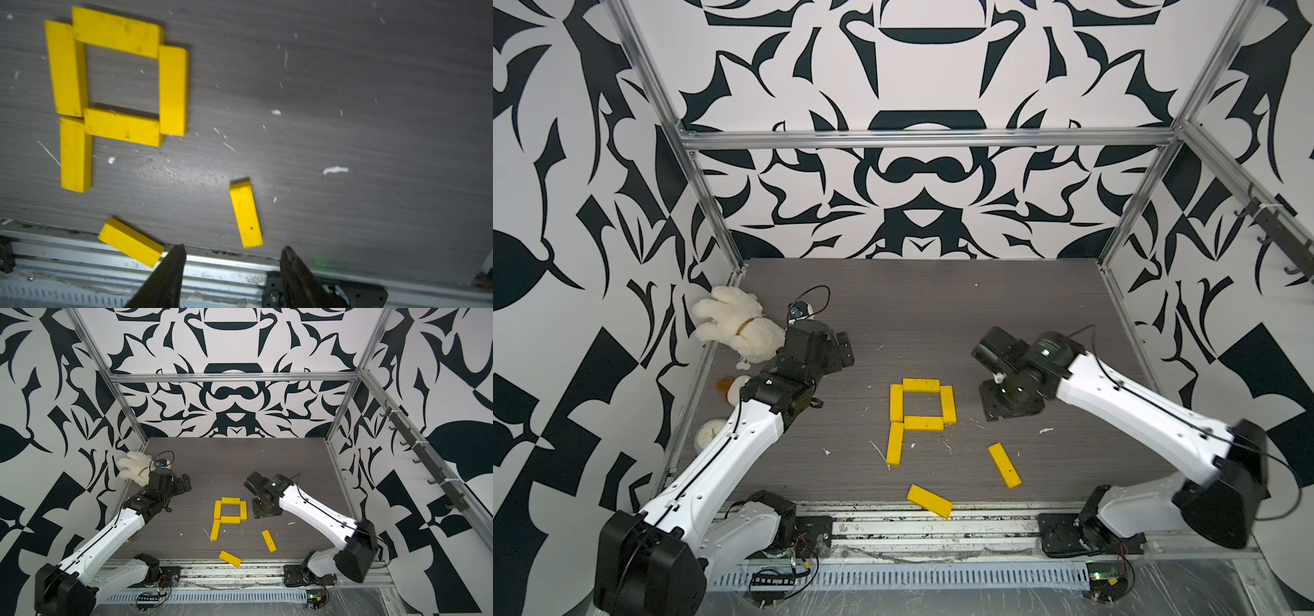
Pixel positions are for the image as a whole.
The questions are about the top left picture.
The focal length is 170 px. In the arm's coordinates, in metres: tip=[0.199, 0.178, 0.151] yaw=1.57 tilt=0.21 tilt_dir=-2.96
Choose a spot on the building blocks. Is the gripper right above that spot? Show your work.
Building blocks: at (121, 128)
Going straight down, the gripper lands at: (244, 166)
Offset right in the image ≈ -0.151 m
Offset up in the image ≈ 0.047 m
Image right, in the arm's axes = (cos(yaw), sin(yaw)) = (cos(1.57), sin(1.57)) = (0.001, 1.000)
Image up, in the arm's axes = (-sin(yaw), cos(yaw)) = (-1.000, 0.001)
Move = offset right × image right + offset up × image up = -0.151 × (0.001, 1.000) + 0.047 × (-1.000, 0.001) = (-0.047, -0.151) m
Target = tip + move = (0.199, 0.178) + (-0.047, -0.151) = (0.152, 0.027) m
Distance to move = √((-0.047)² + (-0.151)²) = 0.158 m
Lined up (within 0.02 m)? 0.158 ≥ 0.02, so no
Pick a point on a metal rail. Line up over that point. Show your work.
Metal rail: at (79, 250)
Going straight down, the gripper lands at: (244, 166)
Offset right in the image ≈ -0.265 m
Offset up in the image ≈ -0.141 m
Image right, in the arm's axes = (cos(yaw), sin(yaw)) = (cos(1.57), sin(1.57)) = (0.001, 1.000)
Image up, in the arm's axes = (-sin(yaw), cos(yaw)) = (-1.000, 0.001)
Move = offset right × image right + offset up × image up = -0.265 × (0.001, 1.000) + (-0.141) × (-1.000, 0.001) = (0.141, -0.265) m
Target = tip + move = (0.199, 0.178) + (0.141, -0.265) = (0.340, -0.087) m
Distance to move = √(0.141² + (-0.265)²) = 0.300 m
Lined up before moving (within 0.02 m)? 0.300 ≥ 0.02, so no
